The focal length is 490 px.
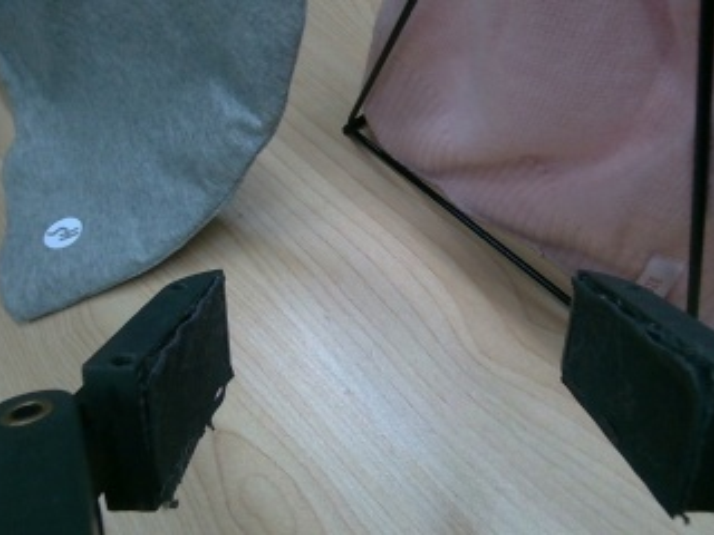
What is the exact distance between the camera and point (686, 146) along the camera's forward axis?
128 mm

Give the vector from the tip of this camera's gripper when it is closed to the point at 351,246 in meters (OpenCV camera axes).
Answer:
(-0.011, -0.016, 0.105)

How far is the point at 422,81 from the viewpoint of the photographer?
19.7 centimetres

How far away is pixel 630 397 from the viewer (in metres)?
0.08

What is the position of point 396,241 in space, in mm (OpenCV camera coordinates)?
(17, -11, 217)

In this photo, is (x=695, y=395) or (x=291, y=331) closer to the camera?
(x=695, y=395)

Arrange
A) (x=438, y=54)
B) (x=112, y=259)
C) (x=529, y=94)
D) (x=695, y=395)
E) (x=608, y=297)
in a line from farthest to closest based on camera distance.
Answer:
(x=112, y=259)
(x=438, y=54)
(x=529, y=94)
(x=608, y=297)
(x=695, y=395)

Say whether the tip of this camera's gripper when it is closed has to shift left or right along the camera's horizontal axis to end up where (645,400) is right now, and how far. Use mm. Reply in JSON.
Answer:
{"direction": "right", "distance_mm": 36}

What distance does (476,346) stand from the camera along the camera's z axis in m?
0.19

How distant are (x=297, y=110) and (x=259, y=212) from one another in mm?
75

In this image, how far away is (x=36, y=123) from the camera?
0.27m

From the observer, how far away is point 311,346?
0.19 metres

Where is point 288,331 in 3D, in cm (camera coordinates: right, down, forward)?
(-2.7, 2.6, 19.5)

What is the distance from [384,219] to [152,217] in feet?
0.35

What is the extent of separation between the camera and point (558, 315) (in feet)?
0.64

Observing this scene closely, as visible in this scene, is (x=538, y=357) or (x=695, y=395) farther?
(x=538, y=357)

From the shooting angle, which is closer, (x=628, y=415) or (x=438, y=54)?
(x=628, y=415)

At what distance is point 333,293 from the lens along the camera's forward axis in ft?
0.67

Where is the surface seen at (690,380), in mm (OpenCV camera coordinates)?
(45, 15, 65)

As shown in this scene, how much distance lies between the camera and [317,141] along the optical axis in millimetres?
256

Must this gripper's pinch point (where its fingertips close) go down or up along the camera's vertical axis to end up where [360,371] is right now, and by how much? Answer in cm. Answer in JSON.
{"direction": "down", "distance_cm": 3.3}

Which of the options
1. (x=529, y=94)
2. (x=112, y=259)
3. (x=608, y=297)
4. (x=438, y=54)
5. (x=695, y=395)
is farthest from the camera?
(x=112, y=259)

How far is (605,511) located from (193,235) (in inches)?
7.43

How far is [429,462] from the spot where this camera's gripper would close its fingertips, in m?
0.08

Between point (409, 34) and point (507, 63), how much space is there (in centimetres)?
5.1

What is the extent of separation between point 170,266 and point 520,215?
15.1cm

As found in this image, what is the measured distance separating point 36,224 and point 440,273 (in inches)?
7.47
